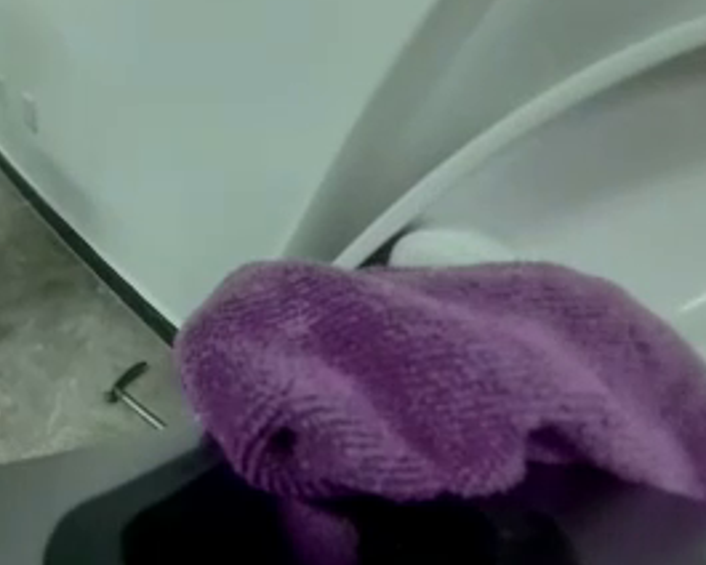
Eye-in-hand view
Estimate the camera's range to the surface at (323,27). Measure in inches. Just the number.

17

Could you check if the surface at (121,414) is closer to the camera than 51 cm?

no

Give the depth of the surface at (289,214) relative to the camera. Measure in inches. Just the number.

23

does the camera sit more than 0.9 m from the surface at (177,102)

no

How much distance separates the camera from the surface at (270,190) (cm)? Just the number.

58

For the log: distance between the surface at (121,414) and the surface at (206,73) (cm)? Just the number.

73

